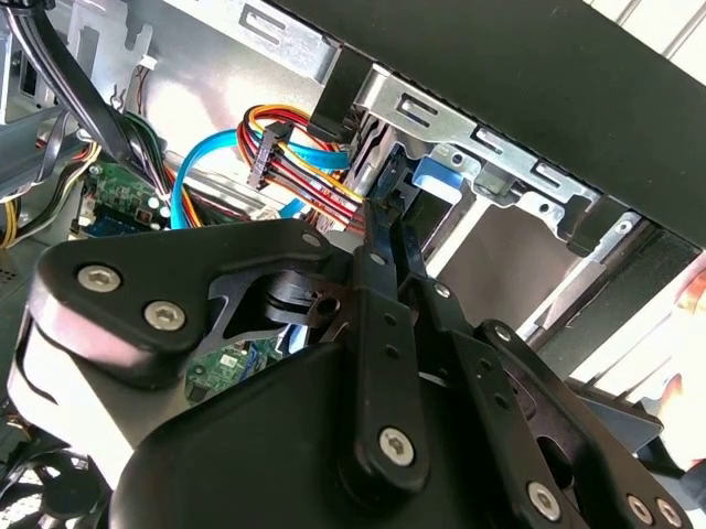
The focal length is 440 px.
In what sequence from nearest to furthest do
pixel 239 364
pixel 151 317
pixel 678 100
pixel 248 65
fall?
pixel 151 317 < pixel 678 100 < pixel 248 65 < pixel 239 364

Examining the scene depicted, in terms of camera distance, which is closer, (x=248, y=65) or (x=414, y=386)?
(x=414, y=386)

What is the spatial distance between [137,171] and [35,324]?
0.606ft

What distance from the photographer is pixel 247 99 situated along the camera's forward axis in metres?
0.286

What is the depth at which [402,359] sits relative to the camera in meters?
0.083

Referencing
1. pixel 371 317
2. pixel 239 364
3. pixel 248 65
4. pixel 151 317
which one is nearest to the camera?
pixel 151 317

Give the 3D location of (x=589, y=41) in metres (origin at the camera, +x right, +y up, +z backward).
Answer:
(0.060, 0.056, -0.109)

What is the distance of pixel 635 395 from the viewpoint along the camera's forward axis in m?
0.419

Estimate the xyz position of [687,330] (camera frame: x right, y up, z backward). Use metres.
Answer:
(0.280, -0.057, -0.359)

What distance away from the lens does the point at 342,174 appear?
8.00 inches

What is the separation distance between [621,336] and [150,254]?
1.352 feet

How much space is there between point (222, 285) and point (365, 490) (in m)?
0.047

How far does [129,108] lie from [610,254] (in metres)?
0.286

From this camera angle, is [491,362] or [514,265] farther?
[514,265]

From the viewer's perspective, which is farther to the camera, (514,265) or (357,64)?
(514,265)

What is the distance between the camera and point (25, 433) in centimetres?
34.4

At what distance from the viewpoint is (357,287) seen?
0.102 meters

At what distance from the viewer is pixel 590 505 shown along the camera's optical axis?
8.2 cm

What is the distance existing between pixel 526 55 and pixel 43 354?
0.408 feet

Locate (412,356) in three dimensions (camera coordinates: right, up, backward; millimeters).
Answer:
(12, -18, -85)

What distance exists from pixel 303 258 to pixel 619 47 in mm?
96

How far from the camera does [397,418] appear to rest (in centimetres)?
6.9

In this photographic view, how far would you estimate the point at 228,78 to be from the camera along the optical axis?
0.279 meters
